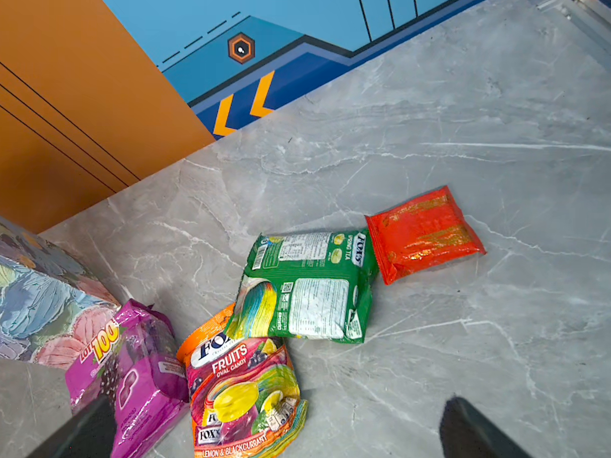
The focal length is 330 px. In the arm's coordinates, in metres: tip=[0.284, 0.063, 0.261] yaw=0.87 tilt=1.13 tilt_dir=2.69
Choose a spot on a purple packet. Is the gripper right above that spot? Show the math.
Purple packet: at (126, 366)
Where the gripper would land: (418, 454)
Error right in the image ≈ -0.301 m
Error up in the image ≈ 0.082 m
Image right, in the arm's axes = (cos(yaw), sin(yaw)) = (cos(0.87), sin(0.87)) = (0.645, 0.764)
Image up, in the arm's axes = (-sin(yaw), cos(yaw)) = (-0.764, 0.645)
Move = error right * image right + error up * image up = -0.301 * (0.645, 0.764) + 0.082 * (-0.764, 0.645) = (-0.257, -0.177) m
Goal = tip + move = (0.284, 0.063) + (-0.257, -0.177) = (0.027, -0.114) m
Length of the move = sqrt((-0.257)^2 + (-0.177)^2) = 0.312 m
Lined up (within 0.02 m)? 0.312 >= 0.02, so no
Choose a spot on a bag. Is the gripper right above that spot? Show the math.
Bag: at (249, 410)
Where the gripper would land: (418, 454)
Error right in the image ≈ -0.142 m
Error up in the image ≈ 0.033 m
Image right, in the arm's axes = (cos(yaw), sin(yaw)) = (cos(0.87), sin(0.87)) = (0.645, 0.764)
Image up, in the arm's axes = (-sin(yaw), cos(yaw)) = (-0.764, 0.645)
Move = error right * image right + error up * image up = -0.142 * (0.645, 0.764) + 0.033 * (-0.764, 0.645) = (-0.117, -0.087) m
Goal = tip + move = (0.284, 0.063) + (-0.117, -0.087) = (0.167, -0.024) m
Length of the move = sqrt((-0.117)^2 + (-0.087)^2) = 0.146 m
Lined up (within 0.02 m)? 0.146 >= 0.02, so no
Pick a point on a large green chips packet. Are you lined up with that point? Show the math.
Large green chips packet: at (308, 277)
Where the gripper would land: (418, 454)
Error right in the image ≈ -0.076 m
Error up in the image ≈ 0.153 m
Image right, in the arm's axes = (cos(yaw), sin(yaw)) = (cos(0.87), sin(0.87)) = (0.645, 0.764)
Image up, in the arm's axes = (-sin(yaw), cos(yaw)) = (-0.764, 0.645)
Move = error right * image right + error up * image up = -0.076 * (0.645, 0.764) + 0.153 * (-0.764, 0.645) = (-0.166, 0.041) m
Goal = tip + move = (0.284, 0.063) + (-0.166, 0.041) = (0.118, 0.104) m
Length of the move = sqrt((-0.166)^2 + 0.041^2) = 0.171 m
Lined up (within 0.02 m)? 0.171 >= 0.02, so no
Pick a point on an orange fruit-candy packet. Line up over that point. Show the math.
Orange fruit-candy packet: at (421, 234)
Where the gripper would land: (418, 454)
Error right in the image ≈ 0.046 m
Error up in the image ≈ 0.177 m
Image right, in the arm's axes = (cos(yaw), sin(yaw)) = (cos(0.87), sin(0.87)) = (0.645, 0.764)
Image up, in the arm's axes = (-sin(yaw), cos(yaw)) = (-0.764, 0.645)
Move = error right * image right + error up * image up = 0.046 * (0.645, 0.764) + 0.177 * (-0.764, 0.645) = (-0.106, 0.149) m
Goal = tip + move = (0.284, 0.063) + (-0.106, 0.149) = (0.178, 0.212) m
Length of the move = sqrt((-0.106)^2 + 0.149^2) = 0.183 m
Lined up before moving (within 0.02 m)? 0.183 >= 0.02, so no
